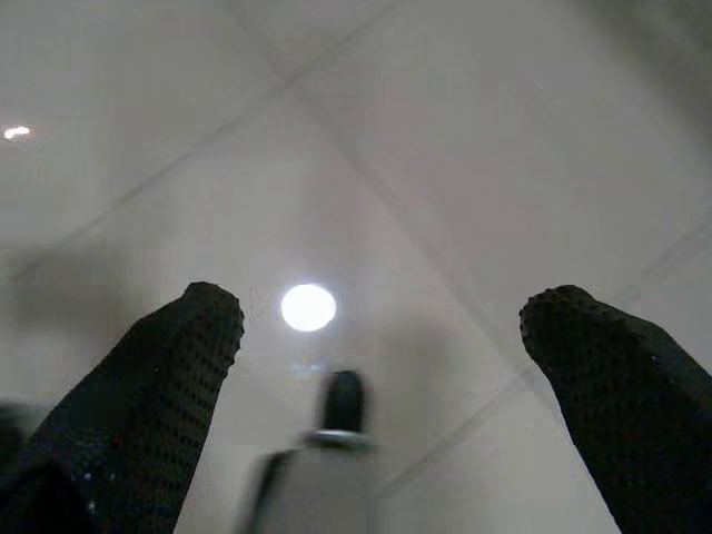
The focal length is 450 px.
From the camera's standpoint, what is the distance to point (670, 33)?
85.5 cm

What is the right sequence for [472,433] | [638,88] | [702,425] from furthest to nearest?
[638,88]
[472,433]
[702,425]

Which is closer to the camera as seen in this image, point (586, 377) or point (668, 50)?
point (586, 377)

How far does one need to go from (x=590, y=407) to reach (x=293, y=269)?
57.0 centimetres

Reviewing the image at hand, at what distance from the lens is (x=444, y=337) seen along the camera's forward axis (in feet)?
2.049

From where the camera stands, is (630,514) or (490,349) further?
(490,349)

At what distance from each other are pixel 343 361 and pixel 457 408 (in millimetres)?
171

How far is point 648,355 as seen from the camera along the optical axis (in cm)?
6.9

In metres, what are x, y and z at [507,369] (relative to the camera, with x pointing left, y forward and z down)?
(-0.211, 0.617, 0.151)

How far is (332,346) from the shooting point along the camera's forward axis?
622mm

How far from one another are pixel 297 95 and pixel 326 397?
447 millimetres

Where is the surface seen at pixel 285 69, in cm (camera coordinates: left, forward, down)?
(10.8, 67.9, -29.3)

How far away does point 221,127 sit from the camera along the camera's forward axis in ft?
2.181

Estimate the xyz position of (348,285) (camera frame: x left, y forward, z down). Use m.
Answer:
(0.010, 0.635, 0.034)

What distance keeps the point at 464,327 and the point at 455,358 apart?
45 mm

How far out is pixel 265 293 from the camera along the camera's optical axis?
2.047ft

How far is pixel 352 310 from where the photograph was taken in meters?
0.630

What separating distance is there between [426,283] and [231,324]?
0.554 metres

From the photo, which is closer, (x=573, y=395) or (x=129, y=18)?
(x=573, y=395)

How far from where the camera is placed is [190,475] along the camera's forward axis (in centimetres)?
7.8

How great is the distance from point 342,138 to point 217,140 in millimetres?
185

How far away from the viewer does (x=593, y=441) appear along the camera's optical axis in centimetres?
7.9

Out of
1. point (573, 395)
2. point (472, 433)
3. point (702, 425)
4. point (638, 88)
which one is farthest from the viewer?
point (638, 88)
